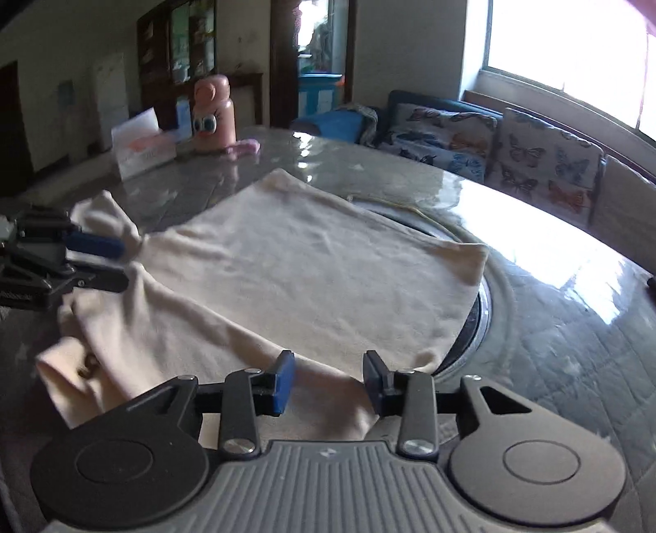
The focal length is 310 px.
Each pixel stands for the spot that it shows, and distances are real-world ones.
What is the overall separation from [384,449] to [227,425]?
0.118ft

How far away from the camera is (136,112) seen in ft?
10.83

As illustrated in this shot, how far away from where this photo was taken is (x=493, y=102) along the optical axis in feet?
4.88

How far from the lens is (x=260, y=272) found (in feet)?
0.83

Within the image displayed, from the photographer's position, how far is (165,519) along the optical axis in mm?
32

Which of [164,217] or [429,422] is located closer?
[429,422]

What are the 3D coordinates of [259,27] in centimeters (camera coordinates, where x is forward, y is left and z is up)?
(190.5, 59.5, 224.3)

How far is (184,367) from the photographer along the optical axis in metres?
0.17

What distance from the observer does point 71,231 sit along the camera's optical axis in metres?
0.18

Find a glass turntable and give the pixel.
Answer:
(472, 320)

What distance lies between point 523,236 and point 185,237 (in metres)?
0.40

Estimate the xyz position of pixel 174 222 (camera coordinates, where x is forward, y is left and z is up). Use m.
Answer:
(0.314, 0.177, 0.071)

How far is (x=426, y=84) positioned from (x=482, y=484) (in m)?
2.06

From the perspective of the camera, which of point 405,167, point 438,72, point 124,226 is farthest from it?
point 438,72

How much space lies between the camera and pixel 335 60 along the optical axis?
328.0 centimetres

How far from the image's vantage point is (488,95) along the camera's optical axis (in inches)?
68.40

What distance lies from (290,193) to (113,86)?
4.45 metres

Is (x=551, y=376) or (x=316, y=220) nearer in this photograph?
(x=551, y=376)
